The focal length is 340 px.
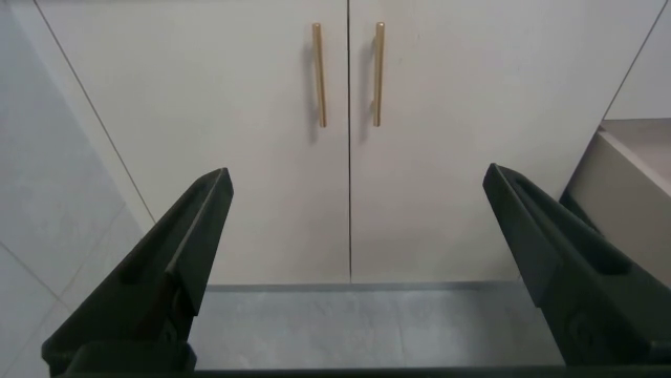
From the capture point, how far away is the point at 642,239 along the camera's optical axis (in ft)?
1.599

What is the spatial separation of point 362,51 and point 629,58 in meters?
0.372

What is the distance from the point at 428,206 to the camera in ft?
2.153

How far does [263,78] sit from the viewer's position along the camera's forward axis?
19.16 inches

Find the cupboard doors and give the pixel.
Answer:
(440, 158)

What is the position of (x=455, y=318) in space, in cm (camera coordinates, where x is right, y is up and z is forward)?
(31.3, -32.3, 85.9)

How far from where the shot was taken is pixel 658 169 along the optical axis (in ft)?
1.917

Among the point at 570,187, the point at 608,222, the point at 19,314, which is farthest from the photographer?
the point at 570,187

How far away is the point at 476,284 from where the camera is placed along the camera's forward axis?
91.6 centimetres

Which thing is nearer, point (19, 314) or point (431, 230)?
point (19, 314)

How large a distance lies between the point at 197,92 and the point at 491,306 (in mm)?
845

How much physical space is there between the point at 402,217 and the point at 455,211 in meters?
0.104

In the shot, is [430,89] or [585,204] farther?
[585,204]

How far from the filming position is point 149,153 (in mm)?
576

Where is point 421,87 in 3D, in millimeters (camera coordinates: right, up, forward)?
(130, 151, 495)

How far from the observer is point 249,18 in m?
0.433

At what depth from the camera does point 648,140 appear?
0.551 metres

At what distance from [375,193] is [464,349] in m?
0.473
